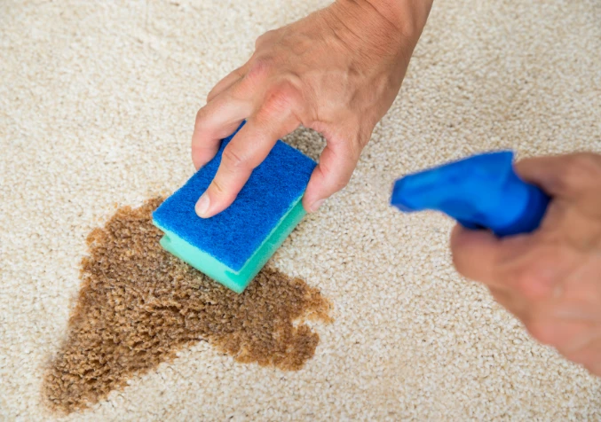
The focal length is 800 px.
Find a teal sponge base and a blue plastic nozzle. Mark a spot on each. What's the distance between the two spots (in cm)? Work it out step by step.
Teal sponge base: at (252, 261), depth ~ 58.6 cm
Blue plastic nozzle: at (476, 193), depth ~ 41.5 cm
Offset across the image ~ 13.4 cm
Depth offset = 58.6 - 41.5 = 17.1 cm
Distance = sqrt(offset across the image**2 + depth offset**2) = sqrt(13.4**2 + 17.1**2) = 21.7 cm
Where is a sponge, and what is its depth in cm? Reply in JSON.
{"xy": [241, 220], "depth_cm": 57.9}
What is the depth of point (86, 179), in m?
0.66
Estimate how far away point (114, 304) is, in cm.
60.2
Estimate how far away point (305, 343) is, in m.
0.60
